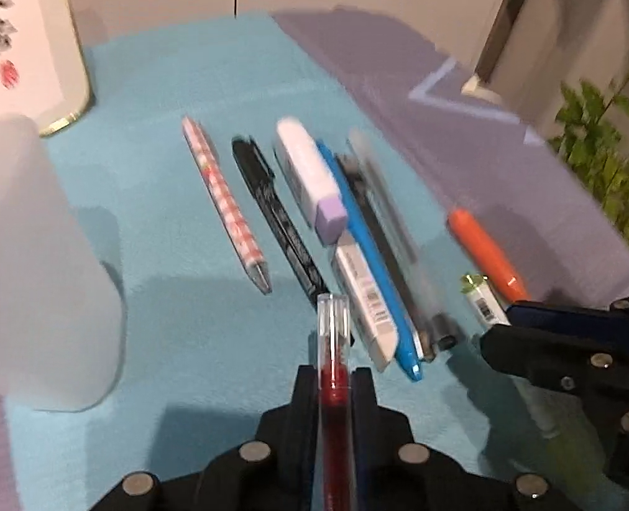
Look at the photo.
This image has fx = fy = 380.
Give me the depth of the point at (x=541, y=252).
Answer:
Maybe 20.5 cm.
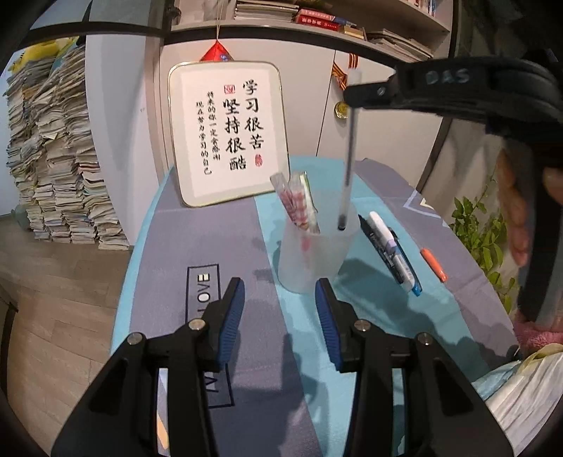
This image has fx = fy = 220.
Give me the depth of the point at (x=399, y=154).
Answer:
Maybe 75.8 cm.
